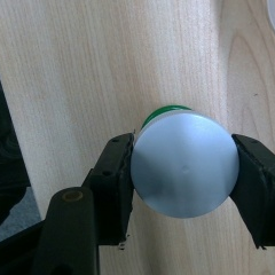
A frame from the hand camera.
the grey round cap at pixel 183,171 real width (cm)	3.7
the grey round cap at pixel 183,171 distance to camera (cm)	8.4
